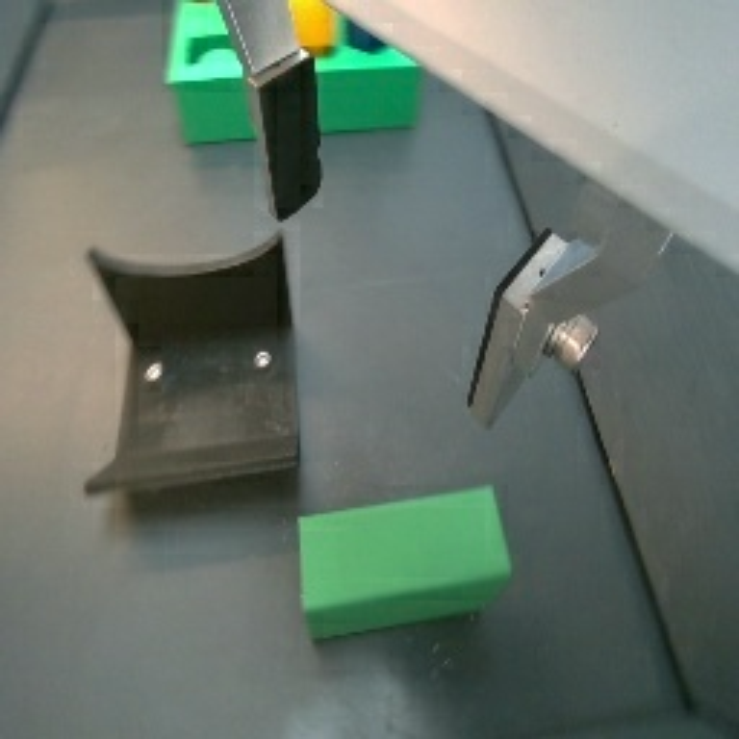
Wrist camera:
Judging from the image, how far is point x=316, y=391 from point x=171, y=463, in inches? about 4.1 in
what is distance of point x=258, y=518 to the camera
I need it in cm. about 28.4 cm
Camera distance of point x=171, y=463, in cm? about 27.0 cm
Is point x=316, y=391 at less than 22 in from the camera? yep
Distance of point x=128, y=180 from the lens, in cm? about 41.3 cm
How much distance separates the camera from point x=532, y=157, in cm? about 40.8 cm
